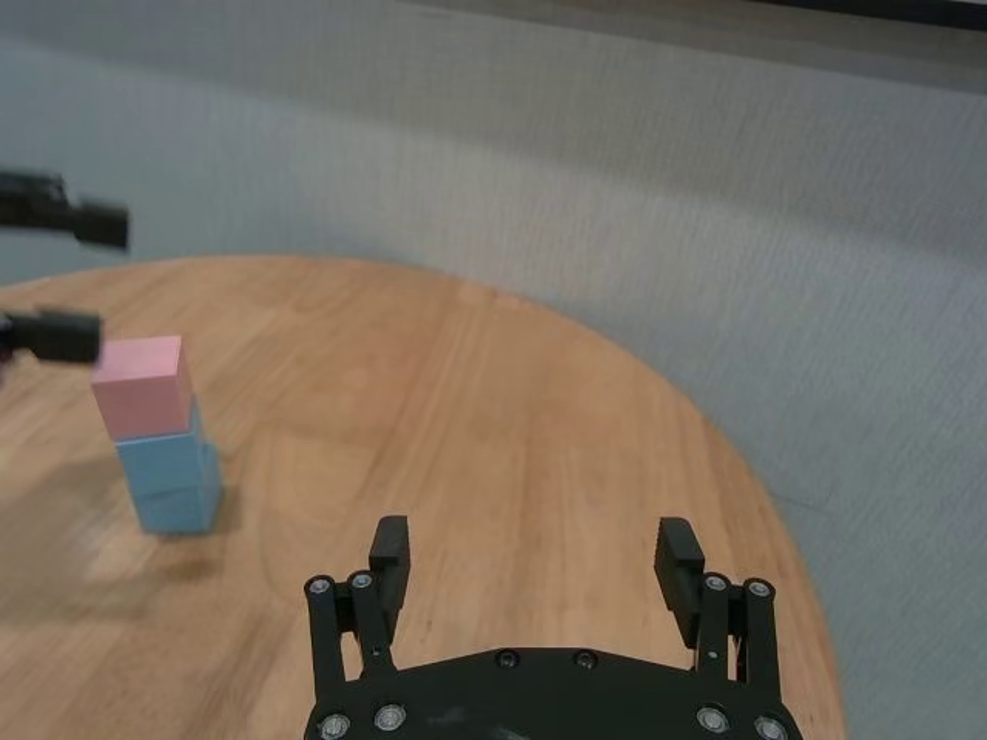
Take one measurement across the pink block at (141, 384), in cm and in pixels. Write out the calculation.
Real size ≈ 4.0 cm
Edge pixels: (136, 339), (148, 435)
Size in pixels = √((148 − 136)² + (435 − 339)²) = 97 px
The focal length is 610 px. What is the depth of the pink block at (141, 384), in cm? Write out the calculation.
Depth = focal length × real size / size in pixels = 610 × 4.0 / 97 = 25.2 cm
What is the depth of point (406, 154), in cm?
51.2
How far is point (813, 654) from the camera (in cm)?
26.7
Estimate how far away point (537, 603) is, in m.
0.28
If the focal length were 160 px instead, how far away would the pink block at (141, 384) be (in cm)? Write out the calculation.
Depth = focal length × real size / size in pixels = 160 × 4.0 / 97 = 6.6 cm
